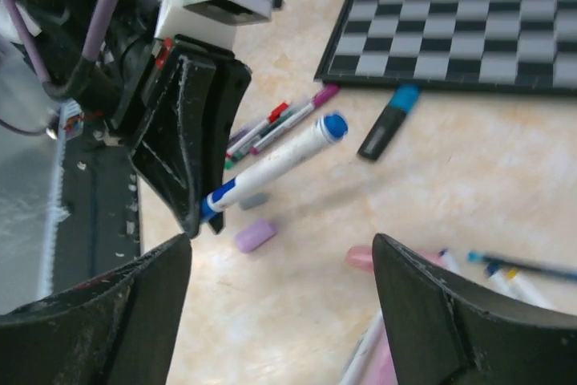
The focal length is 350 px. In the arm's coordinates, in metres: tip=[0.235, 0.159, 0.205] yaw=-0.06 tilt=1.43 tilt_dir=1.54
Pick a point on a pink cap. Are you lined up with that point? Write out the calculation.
Pink cap: pixel (256, 234)
Spot straight below the gripper: (338, 329)
Error right in the picture ≈ -0.075 m
Error up in the picture ≈ 0.095 m
Picture right, in the arm's axes = (cos(yaw), sin(yaw)) = (cos(-0.06), sin(-0.06)) = (0.998, -0.060)
Picture up, in the arm's axes = (-sin(yaw), cos(yaw)) = (0.060, 0.998)
Move = error right × picture right + error up × picture up = -0.075 × (0.998, -0.060) + 0.095 × (0.060, 0.998) = (-0.069, 0.099) m
Goal = tip + move = (0.235, 0.159) + (-0.069, 0.099) = (0.166, 0.258) m
Distance to move = √((-0.069)² + 0.099²) = 0.121 m
Lined up (within 0.02 m)? 0.121 ≥ 0.02, so no
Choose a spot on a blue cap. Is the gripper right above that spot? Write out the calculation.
Blue cap: pixel (405, 96)
Spot straight below the gripper: (338, 329)
Error right in the picture ≈ 0.100 m
Error up in the picture ≈ 0.248 m
Picture right, in the arm's axes = (cos(yaw), sin(yaw)) = (cos(-0.06), sin(-0.06)) = (0.998, -0.060)
Picture up, in the arm's axes = (-sin(yaw), cos(yaw)) = (0.060, 0.998)
Move = error right × picture right + error up × picture up = 0.100 × (0.998, -0.060) + 0.248 × (0.060, 0.998) = (0.115, 0.242) m
Goal = tip + move = (0.235, 0.159) + (0.115, 0.242) = (0.350, 0.401) m
Distance to move = √(0.115² + 0.242²) = 0.268 m
Lined up (within 0.02 m)? 0.268 ≥ 0.02, so no
